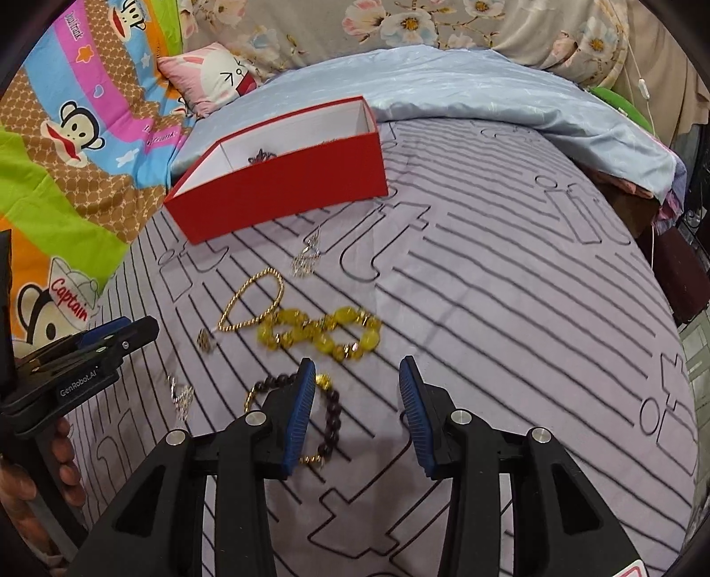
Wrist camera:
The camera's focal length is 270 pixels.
the silver pendant at column 306, row 257 observed depth = 21.8 centimeters.
red box pixel = column 284, row 195
the spot at pixel column 316, row 280 camera distance = 20.3 centimeters.
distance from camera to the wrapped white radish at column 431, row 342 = No wrapped white radish in this image.
